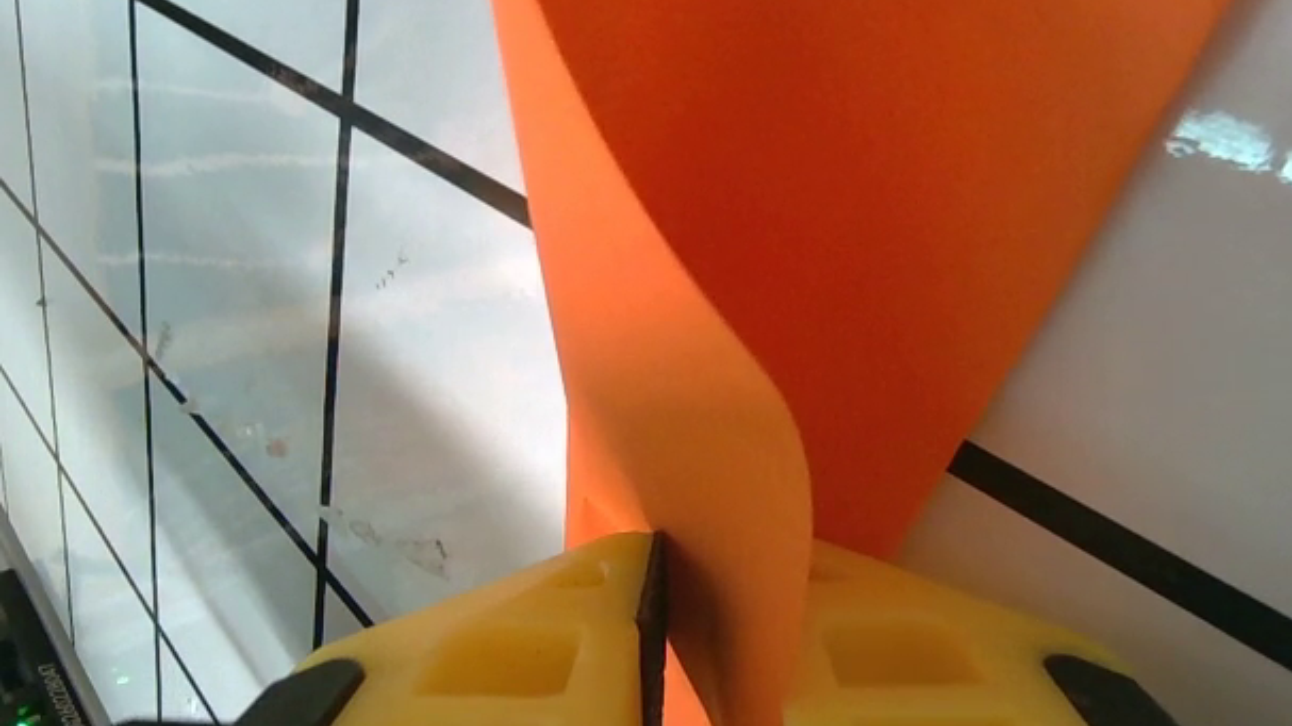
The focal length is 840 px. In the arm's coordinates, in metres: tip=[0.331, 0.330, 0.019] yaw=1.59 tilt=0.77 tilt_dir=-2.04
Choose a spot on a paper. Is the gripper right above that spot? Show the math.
Paper: at (852, 62)
Spot straight below the gripper: (699, 572)
Offset right in the picture: about 0.018 m
Offset up in the picture: about 0.054 m
Picture right, in the arm's axes = (cos(yaw), sin(yaw)) = (cos(1.59), sin(1.59)) = (-0.019, 1.000)
Picture up, in the arm's axes = (-sin(yaw), cos(yaw)) = (-1.000, -0.019)
Move = offset right * picture right + offset up * picture up = 0.018 * (-0.019, 1.000) + 0.054 * (-1.000, -0.019) = (-0.054, 0.017) m
Target = tip + move = (0.331, 0.330) + (-0.054, 0.017) = (0.277, 0.347) m
Distance to move = sqrt((-0.054)^2 + 0.017^2) = 0.057 m
Lined up (within 0.02 m)? 0.057 >= 0.02, so no
